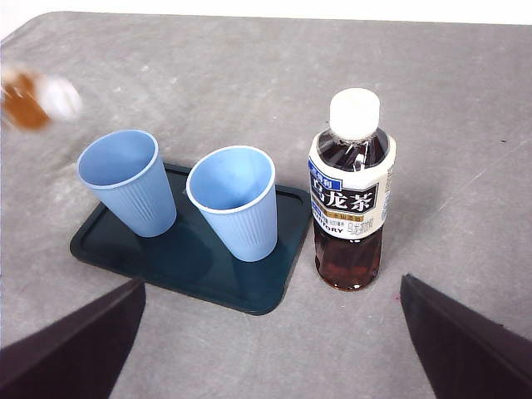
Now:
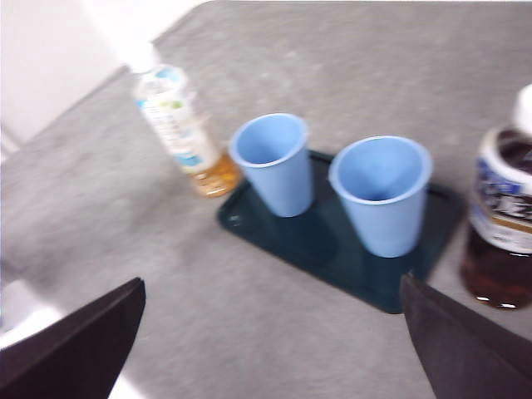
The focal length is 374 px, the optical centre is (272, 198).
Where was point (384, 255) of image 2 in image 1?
[250, 260]
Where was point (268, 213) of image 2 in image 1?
[131, 235]
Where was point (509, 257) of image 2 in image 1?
[347, 244]
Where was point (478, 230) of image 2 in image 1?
[319, 224]
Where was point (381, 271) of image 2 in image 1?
[249, 276]
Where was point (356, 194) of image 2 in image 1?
[212, 204]
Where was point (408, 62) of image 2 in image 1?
[259, 75]
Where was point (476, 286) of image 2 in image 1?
[328, 274]
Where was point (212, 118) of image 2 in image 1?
[57, 140]
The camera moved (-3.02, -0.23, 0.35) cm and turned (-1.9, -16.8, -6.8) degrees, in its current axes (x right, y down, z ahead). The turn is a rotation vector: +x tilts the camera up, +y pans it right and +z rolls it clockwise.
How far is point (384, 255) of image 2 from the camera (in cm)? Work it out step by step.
Match in image 1: (250, 260)
Lens distortion: small
With the camera's turn undone = (250, 260) rotated by (1.9, 16.8, 6.8) degrees = (354, 252)
Disparity in x = 354 - 384 = -30 px
Pixels from centre = 354 - 272 = 82 px
Depth = (focal length * move right - pixels from centre * move ahead) / disparity = (374 * (-3.02) - 82 * 0.35) / (-30) = (-1129.48 - 28.7) / (-30) = -1158.18 / (-30) = 38.6 cm
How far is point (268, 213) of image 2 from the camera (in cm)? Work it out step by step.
Match in image 1: (131, 235)
Lens distortion: small
With the camera's turn undone = (131, 235) rotated by (1.9, 16.8, 6.8) degrees = (244, 211)
Disparity in x = 244 - 268 = -24 px
Pixels from centre = 244 - 272 = -28 px
Depth = (focal length * move right - pixels from centre * move ahead) / disparity = (374 * (-3.02) - (-28) * 0.35) / (-24) = (-1129.48 - (-9.8)) / (-24) = -1119.68 / (-24) = 46.7 cm
